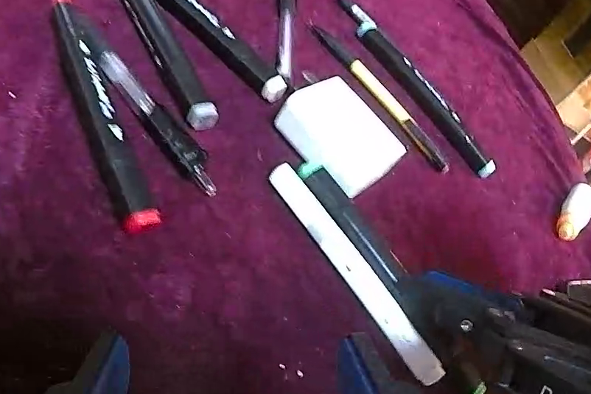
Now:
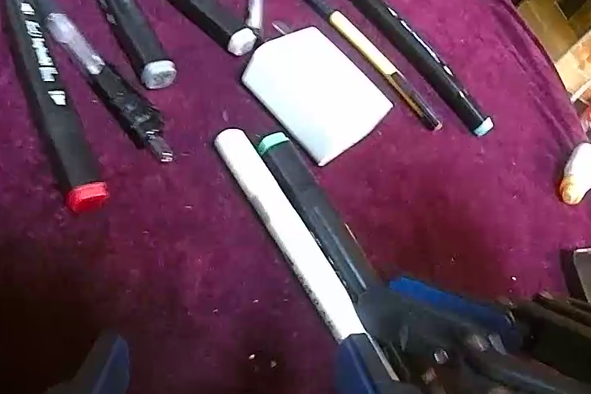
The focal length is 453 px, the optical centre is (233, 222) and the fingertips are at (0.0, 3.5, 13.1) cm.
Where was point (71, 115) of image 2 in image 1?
[128, 149]
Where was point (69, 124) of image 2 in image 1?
[126, 157]
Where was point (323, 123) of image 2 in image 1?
[345, 164]
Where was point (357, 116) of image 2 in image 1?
[374, 159]
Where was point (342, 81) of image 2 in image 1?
[362, 126]
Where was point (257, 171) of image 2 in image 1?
[301, 194]
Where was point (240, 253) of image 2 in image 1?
[274, 276]
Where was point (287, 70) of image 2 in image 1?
[314, 116]
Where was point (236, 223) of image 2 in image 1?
[272, 248]
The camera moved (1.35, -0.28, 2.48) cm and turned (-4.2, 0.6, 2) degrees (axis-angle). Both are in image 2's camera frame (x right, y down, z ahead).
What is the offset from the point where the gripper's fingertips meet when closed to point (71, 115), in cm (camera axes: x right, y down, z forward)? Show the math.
In image 1: (128, 149)
Lens distortion: too large to triangulate
Depth by eye ≈ 16.1 cm
Right of the camera ≈ -6.1 cm
Down from the camera ≈ -4.0 cm
Offset = (right, down, depth) - fingertips = (-6.1, -4.0, 16.1) - (0.0, 3.5, 13.1) = (-6.1, -7.5, 3.0) cm
Between the fingers? no
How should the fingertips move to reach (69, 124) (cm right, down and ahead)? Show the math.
In image 1: (126, 157)
Lens distortion: too large to triangulate
Depth by eye ≈ 15.9 cm
Right of the camera ≈ -6.1 cm
Down from the camera ≈ -3.7 cm
Offset = (right, down, depth) - fingertips = (-6.1, -3.7, 15.9) - (0.0, 3.5, 13.1) = (-6.1, -7.2, 2.8) cm
Between the fingers? no
